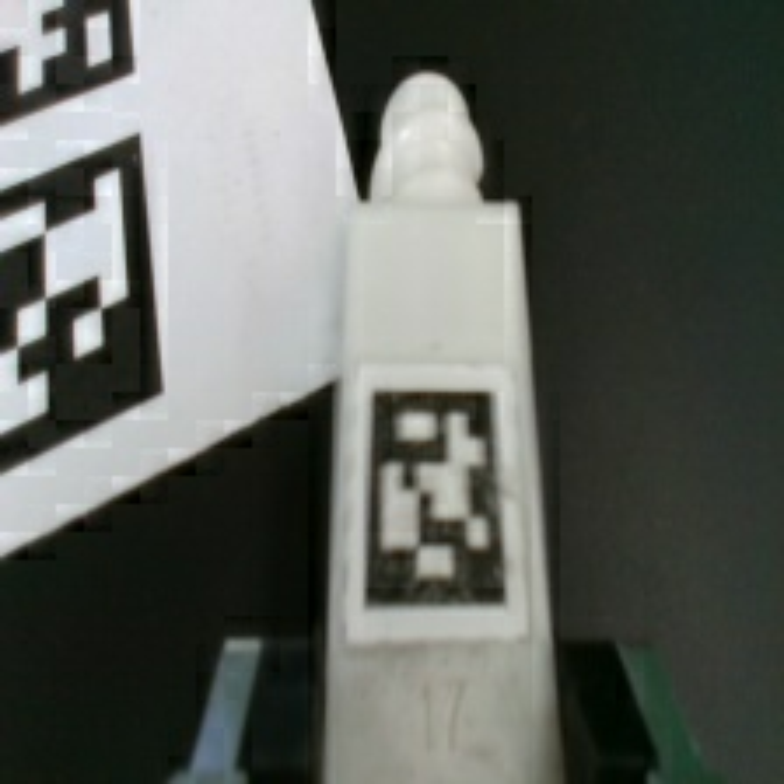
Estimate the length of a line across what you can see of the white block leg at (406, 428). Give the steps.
Actual size ~ 3.1 cm
Endpoints: (334, 428), (537, 428)
Size in the image = 537 - 334 = 203 px
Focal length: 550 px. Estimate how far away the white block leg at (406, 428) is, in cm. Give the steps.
Depth = focal length * actual size / size in the image = 550 * 3.1 / 203 = 8.4 cm
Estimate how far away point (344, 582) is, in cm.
6.9
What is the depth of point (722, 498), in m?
0.112
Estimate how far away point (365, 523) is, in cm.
7.2
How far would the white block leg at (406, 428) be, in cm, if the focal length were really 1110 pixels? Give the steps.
Depth = focal length * actual size / size in the image = 1110 * 3.1 / 203 = 17.0 cm
